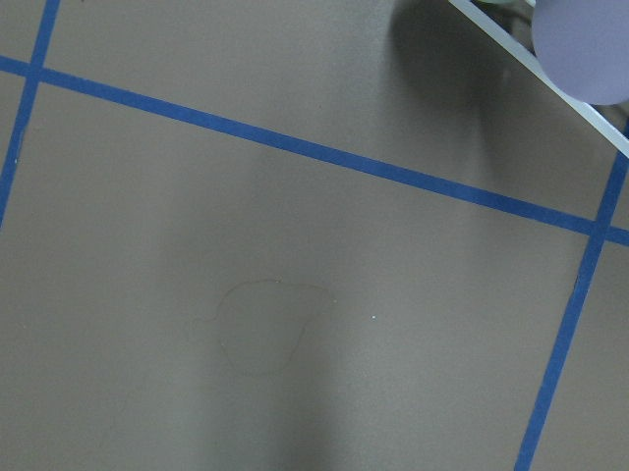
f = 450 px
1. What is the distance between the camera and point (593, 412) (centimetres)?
Depth: 30.1 cm.
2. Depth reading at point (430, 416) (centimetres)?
I'd say 30.9 cm.
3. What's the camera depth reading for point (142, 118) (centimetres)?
31.4 cm from the camera.
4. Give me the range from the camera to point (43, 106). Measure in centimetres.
Point (43, 106) sits about 31.9 cm away.
